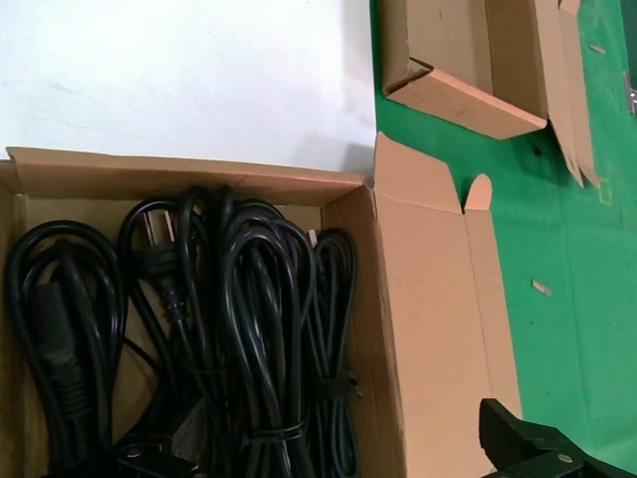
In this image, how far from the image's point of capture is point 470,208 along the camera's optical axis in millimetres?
384

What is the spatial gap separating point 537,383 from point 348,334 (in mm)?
269

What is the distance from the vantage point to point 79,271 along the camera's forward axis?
0.185m

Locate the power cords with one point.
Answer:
(200, 330)

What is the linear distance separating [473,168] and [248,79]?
0.822 ft

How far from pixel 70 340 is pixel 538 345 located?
0.436m

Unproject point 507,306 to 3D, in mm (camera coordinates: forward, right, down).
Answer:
(396, 190, 66)

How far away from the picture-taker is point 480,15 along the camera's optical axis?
17.67 inches

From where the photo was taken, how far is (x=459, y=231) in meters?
0.357

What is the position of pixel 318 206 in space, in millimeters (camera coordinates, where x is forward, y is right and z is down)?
(288, -1, -26)

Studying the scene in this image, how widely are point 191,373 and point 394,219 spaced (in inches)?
6.55

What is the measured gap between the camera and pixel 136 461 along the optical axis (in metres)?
0.100

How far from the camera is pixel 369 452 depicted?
25.8cm

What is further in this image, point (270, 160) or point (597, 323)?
point (597, 323)

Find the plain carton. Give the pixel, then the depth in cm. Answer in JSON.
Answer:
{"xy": [428, 300], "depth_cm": 30.3}

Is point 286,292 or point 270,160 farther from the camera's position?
point 270,160

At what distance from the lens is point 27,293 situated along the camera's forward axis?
0.579ft

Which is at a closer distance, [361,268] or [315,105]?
[361,268]

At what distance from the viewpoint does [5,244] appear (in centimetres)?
18.0
